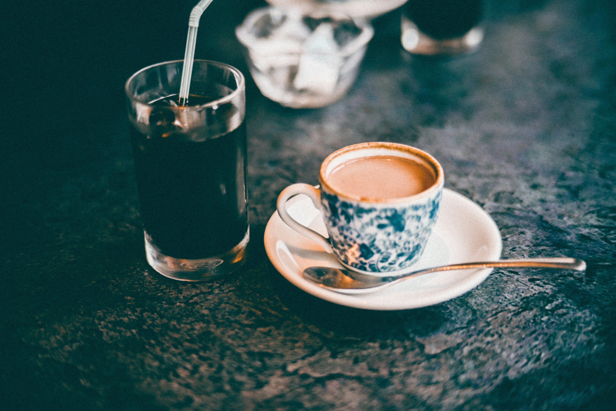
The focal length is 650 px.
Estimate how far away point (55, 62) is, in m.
0.448
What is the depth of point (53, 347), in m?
0.301
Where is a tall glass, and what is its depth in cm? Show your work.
Position in the image: (191, 169)
Edges: (182, 61), (199, 280)
Size in the image = √((199 - 182)² + (280 - 61)²) = 220 px
Real size ≈ 10.7 cm
Depth = focal length · real size / size in the image = 650 · 10.7 / 220 = 31.6 cm
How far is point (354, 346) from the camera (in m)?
0.298
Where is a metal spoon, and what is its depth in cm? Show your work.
Position in the image: (375, 281)
Edges: (304, 277), (582, 262)
Size in the image = √((582 - 304)² + (277 - 262)²) = 278 px
Real size ≈ 13.5 cm
Depth = focal length · real size / size in the image = 650 · 13.5 / 278 = 31.6 cm
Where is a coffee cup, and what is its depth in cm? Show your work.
Position in the image: (374, 205)
Edges: (286, 223), (442, 190)
Size in the image = √((442 - 286)² + (223 - 190)²) = 159 px
Real size ≈ 7.8 cm
Depth = focal length · real size / size in the image = 650 · 7.8 / 159 = 31.9 cm
